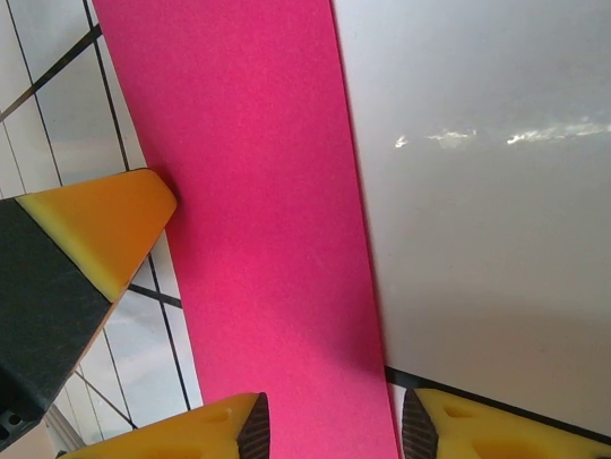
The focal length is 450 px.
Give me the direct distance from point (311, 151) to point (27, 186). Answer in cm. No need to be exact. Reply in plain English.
Measured in 3D, the distance from point (311, 151) to point (27, 186) is 29 centimetres.

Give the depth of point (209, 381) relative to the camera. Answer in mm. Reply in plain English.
In camera coordinates, point (209, 381) has a depth of 168 millimetres.

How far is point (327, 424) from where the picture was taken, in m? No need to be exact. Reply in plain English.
Point (327, 424) sits 0.12 metres from the camera.

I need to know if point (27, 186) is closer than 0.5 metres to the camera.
yes

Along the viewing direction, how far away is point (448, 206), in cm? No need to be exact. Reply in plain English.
Along the camera's viewing axis, point (448, 206) is 7 centimetres out.

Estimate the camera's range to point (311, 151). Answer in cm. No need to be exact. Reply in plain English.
The depth of point (311, 151) is 10 centimetres.

